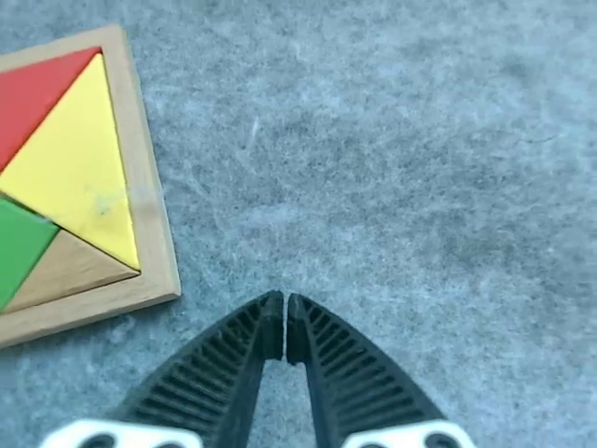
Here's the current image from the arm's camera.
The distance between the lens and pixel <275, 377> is 141 millimetres.
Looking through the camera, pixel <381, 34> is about 176 millimetres away.
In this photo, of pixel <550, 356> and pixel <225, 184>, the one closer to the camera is pixel <550, 356>.
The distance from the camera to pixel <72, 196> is 154 millimetres.
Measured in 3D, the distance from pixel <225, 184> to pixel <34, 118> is 80 millimetres.
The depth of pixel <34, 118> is 164 millimetres.
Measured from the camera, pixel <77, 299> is 144 millimetres away.
